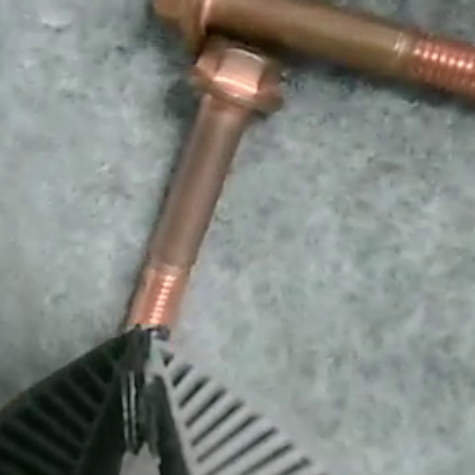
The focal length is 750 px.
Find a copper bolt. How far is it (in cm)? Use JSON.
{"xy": [238, 82], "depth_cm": 14.0}
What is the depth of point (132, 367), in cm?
12.0
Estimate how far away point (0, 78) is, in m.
0.170
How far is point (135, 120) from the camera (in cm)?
16.0
